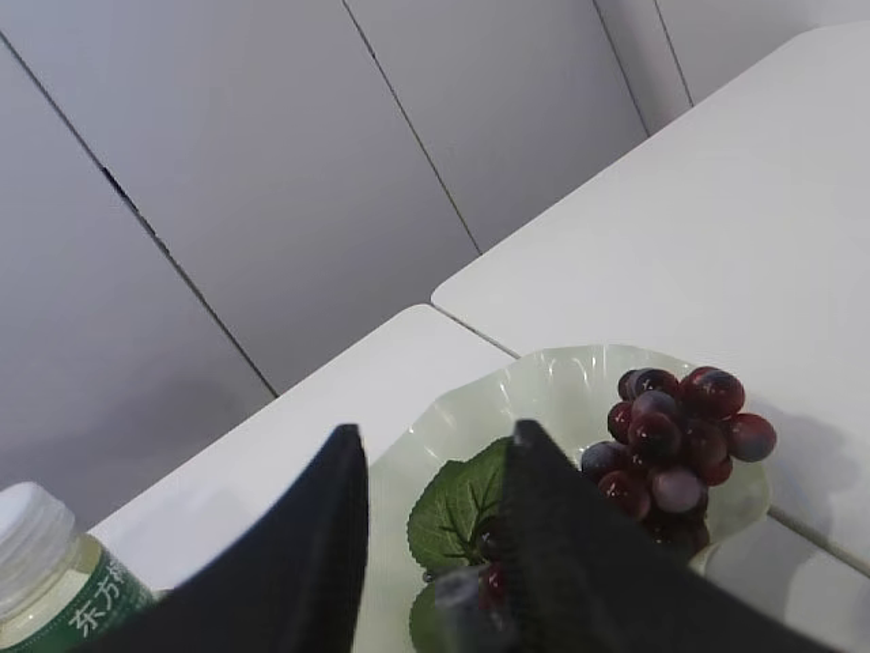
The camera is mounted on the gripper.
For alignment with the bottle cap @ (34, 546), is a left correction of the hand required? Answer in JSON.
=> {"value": true}
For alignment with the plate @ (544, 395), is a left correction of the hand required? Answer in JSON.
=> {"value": false}
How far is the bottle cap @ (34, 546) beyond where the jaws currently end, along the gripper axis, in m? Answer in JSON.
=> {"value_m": 0.056}
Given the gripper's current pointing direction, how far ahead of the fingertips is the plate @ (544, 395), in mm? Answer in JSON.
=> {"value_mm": 248}
